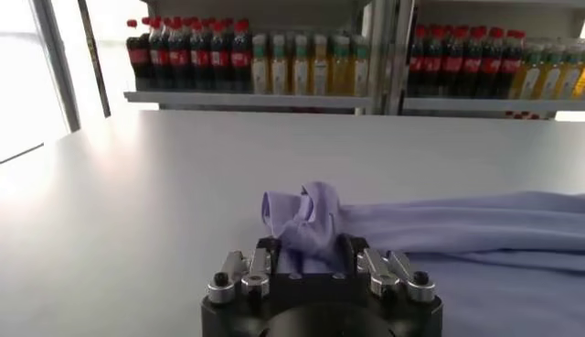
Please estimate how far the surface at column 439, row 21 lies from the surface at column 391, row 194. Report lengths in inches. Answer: 52.2 inches.
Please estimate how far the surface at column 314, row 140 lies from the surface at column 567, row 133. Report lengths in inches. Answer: 17.9 inches.
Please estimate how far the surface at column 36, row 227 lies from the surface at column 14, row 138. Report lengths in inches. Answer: 89.4 inches.
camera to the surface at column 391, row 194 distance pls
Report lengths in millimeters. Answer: 320 millimeters.
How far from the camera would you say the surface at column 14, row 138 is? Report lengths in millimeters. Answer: 1895 millimeters.
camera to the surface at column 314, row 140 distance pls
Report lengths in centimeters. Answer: 45.6 centimeters.
